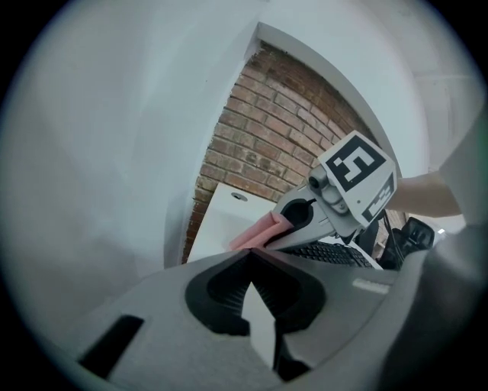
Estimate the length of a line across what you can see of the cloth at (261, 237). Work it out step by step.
Physical size ≈ 3.2 cm
Edges: (253, 225), (266, 244)
Size in the image = sqrt((266 - 253)^2 + (244 - 225)^2) = 23 px
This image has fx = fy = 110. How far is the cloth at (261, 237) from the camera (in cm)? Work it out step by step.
Distance = focal length * physical size / size in the image = 110 * 3.2 / 23 = 15.3 cm
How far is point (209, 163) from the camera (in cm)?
46.9
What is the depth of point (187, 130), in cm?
26.7
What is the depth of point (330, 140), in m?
0.501
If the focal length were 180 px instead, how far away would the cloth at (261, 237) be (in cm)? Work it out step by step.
Distance = focal length * physical size / size in the image = 180 * 3.2 / 23 = 25.0 cm
